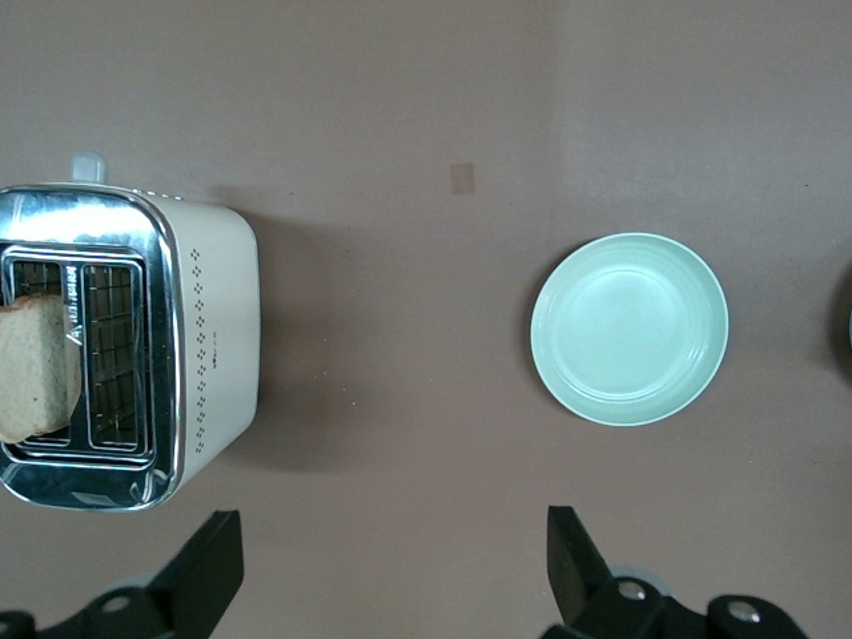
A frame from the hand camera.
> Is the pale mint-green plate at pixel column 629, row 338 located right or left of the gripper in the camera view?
right
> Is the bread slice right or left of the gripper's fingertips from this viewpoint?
left
